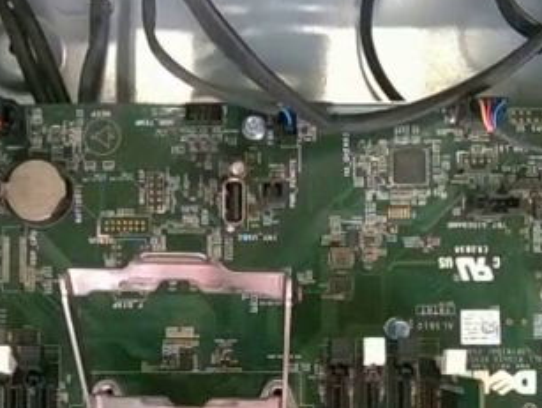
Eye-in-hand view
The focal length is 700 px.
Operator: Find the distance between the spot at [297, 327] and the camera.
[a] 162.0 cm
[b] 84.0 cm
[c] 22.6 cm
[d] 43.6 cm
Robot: c
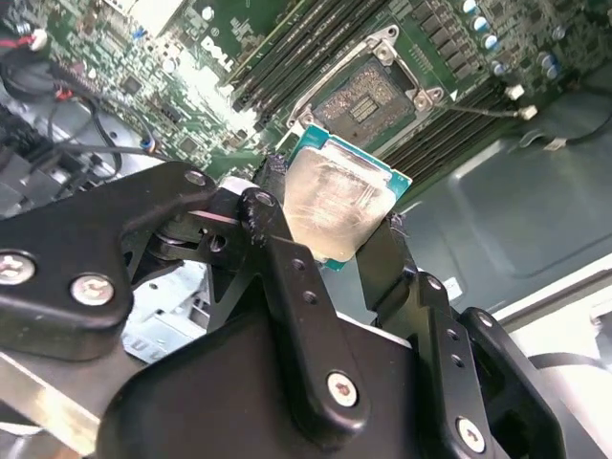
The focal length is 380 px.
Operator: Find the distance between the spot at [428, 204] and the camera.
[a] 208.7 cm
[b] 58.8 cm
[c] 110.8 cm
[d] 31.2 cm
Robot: d
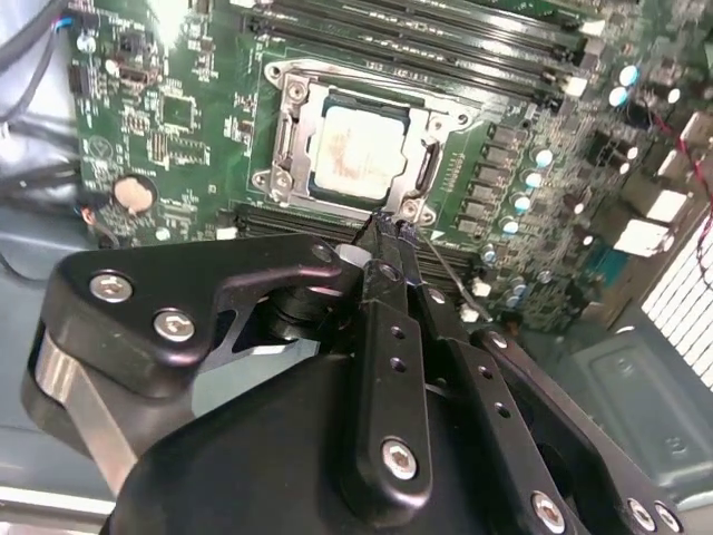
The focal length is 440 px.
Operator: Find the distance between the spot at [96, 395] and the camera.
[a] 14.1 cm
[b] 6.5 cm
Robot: b
